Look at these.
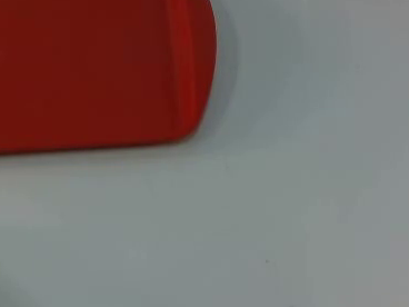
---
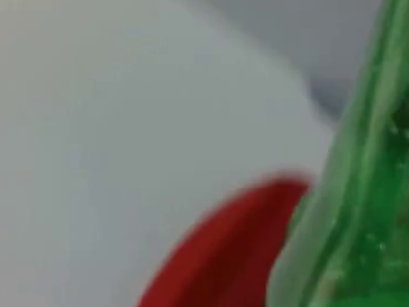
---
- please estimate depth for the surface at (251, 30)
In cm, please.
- The depth is 65.2 cm.
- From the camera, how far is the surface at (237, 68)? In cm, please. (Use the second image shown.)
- Maybe 65.7 cm.
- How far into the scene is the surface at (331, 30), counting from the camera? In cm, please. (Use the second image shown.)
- That's 59.0 cm.
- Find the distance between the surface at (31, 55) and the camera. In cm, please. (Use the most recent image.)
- About 63.6 cm.
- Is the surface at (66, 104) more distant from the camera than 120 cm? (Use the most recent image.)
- no
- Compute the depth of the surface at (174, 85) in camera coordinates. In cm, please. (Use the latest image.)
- Its depth is about 63.1 cm.
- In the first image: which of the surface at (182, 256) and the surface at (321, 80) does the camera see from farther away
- It's the surface at (321, 80).
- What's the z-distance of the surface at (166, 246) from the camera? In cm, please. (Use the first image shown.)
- It's about 46.2 cm away.
